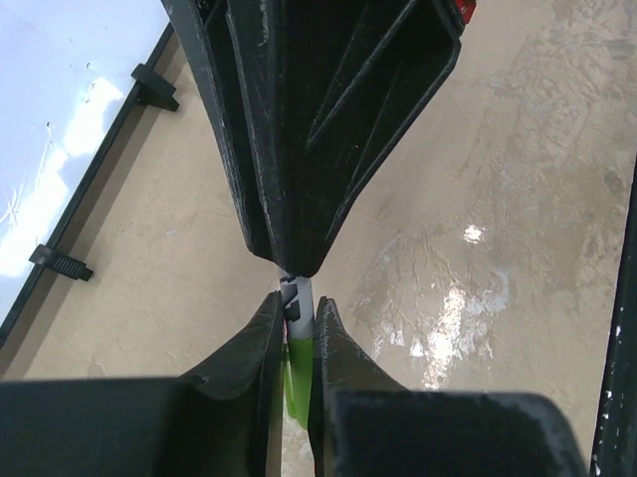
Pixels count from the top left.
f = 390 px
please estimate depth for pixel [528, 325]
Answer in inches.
10.6 in
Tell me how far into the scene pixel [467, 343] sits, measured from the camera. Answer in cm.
26.8 cm
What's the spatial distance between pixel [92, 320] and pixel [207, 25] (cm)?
25.8 cm
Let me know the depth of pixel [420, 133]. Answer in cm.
31.2 cm
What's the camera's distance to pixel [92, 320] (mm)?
281 mm
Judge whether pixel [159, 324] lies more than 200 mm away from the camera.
yes
